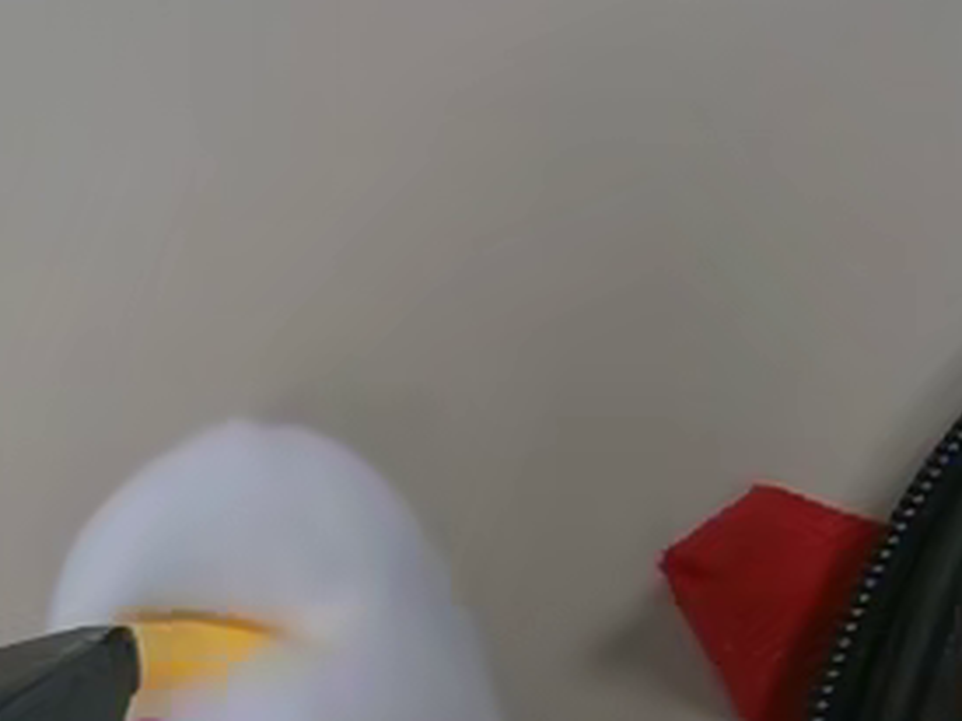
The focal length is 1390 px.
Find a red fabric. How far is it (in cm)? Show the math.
Location: (767, 568)
Endpoints: (718, 675), (792, 494)
Size in the image = √((792 − 718)² + (675 − 494)²) = 196 px
True size ≈ 2.4 cm
Depth = focal length × true size / size in the image = 1390 × 2.4 / 196 = 17.0 cm
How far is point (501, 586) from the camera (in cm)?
17.8
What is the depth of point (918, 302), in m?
0.179
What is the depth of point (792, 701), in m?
0.153
